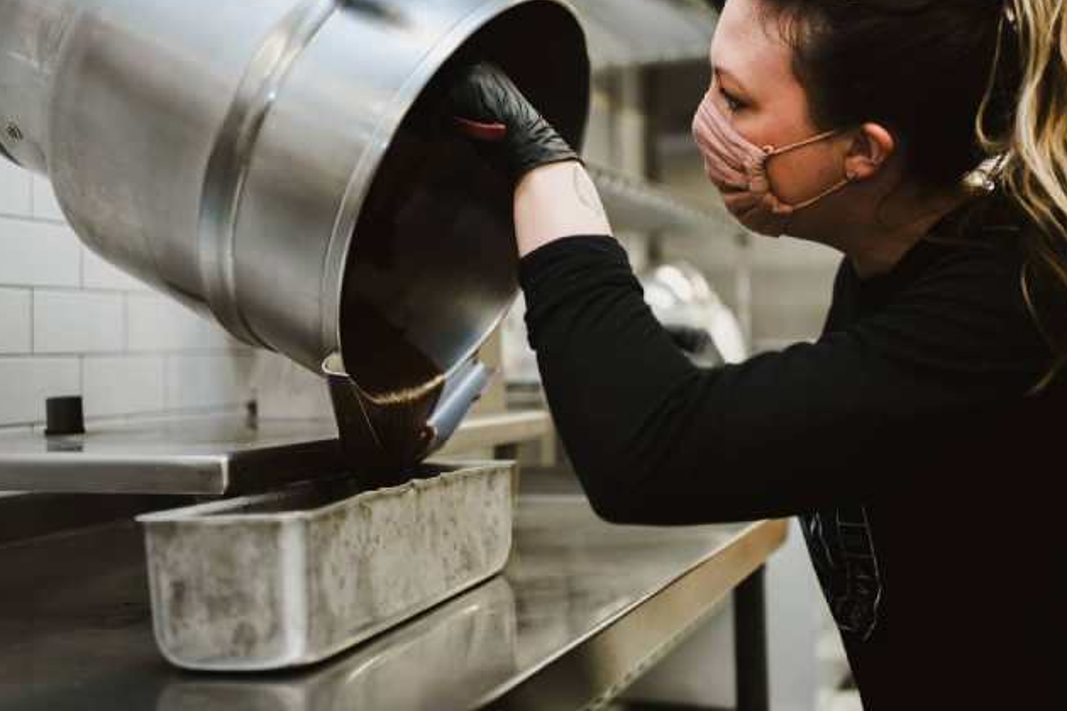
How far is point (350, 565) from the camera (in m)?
0.871
